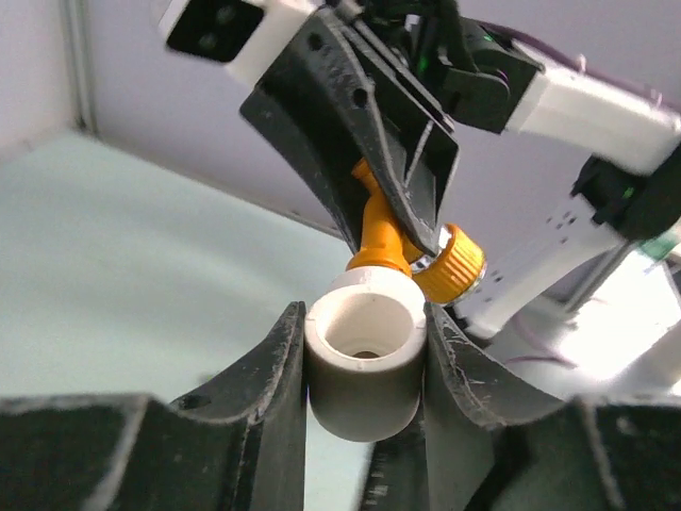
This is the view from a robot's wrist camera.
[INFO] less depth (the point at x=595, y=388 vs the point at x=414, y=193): point at x=414, y=193
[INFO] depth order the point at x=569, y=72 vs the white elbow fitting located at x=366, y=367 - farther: point at x=569, y=72
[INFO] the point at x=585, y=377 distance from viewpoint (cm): 74.1
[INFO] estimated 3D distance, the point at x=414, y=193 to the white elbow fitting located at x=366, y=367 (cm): 11.5
